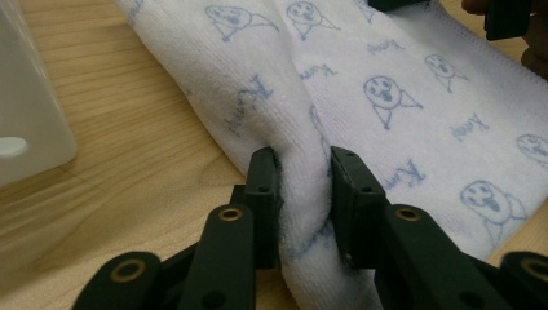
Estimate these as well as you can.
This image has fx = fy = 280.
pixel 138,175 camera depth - 4.2 inches
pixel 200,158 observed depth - 4.6 inches
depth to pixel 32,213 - 3.6 inches
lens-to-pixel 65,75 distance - 4.8 inches
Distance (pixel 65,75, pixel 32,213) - 2.5 inches
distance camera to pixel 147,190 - 4.1 inches
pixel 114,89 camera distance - 4.9 inches
